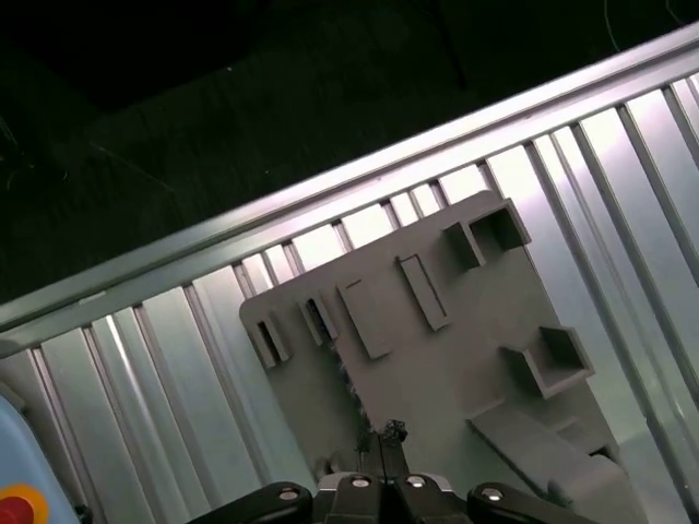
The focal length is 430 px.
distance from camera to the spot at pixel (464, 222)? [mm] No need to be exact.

About 278 millimeters

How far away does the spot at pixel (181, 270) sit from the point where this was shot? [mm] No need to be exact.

About 318 millimeters

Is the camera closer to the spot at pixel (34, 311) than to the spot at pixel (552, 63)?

Yes

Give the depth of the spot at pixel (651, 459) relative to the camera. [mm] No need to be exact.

About 315 millimeters

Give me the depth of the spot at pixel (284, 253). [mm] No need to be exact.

About 321 millimeters

